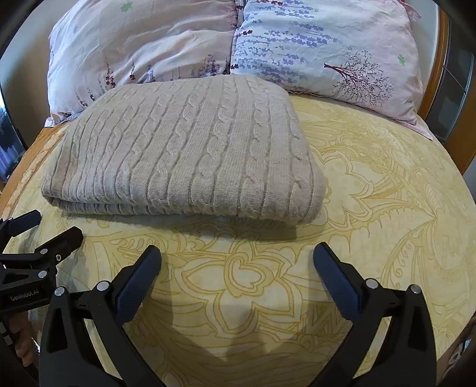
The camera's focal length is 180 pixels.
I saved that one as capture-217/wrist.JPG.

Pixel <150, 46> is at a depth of 21.8 centimetres.
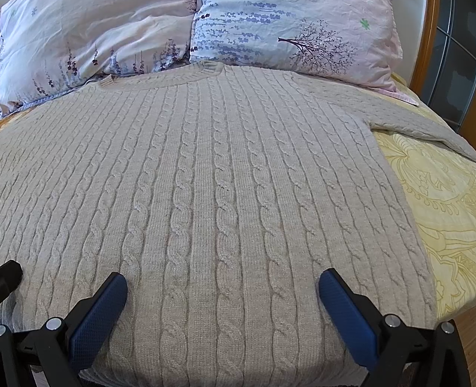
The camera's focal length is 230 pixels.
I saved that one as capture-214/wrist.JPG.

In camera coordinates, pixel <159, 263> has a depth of 11.1 centimetres.
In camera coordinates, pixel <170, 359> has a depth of 8.0 centimetres.
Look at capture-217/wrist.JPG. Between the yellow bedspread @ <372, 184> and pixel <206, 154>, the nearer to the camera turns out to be pixel <206, 154>.
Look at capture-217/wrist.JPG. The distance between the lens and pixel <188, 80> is 17.6 centimetres.
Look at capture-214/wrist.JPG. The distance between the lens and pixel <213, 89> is 27.8 centimetres.
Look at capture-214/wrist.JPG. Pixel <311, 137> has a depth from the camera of 20.3 centimetres.
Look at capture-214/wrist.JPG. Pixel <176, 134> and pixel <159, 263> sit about 12.6 centimetres from each other.
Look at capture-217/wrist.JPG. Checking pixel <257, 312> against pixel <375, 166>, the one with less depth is pixel <257, 312>.
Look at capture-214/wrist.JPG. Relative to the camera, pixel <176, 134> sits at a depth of 19.8 centimetres.
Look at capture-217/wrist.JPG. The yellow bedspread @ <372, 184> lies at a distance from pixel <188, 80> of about 22.4 centimetres.
